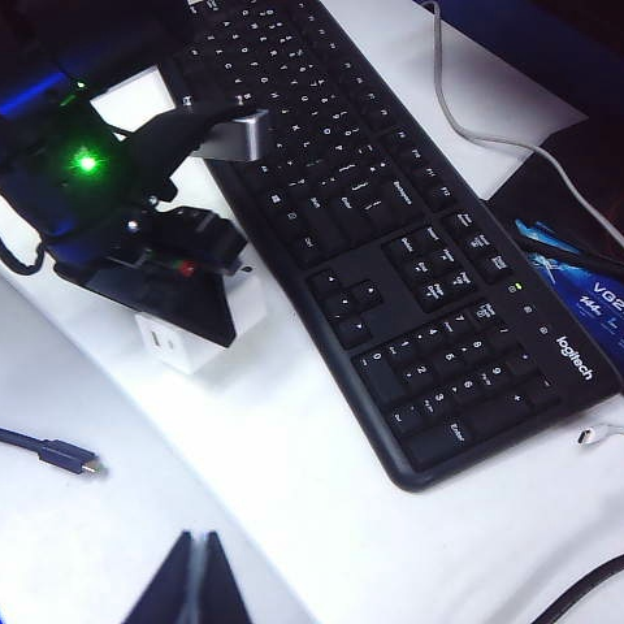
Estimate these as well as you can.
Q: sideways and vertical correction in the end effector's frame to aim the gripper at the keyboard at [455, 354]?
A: 0.127 m to the right, 0.130 m down
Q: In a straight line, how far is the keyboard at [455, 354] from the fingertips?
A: Roughly 0.296 m
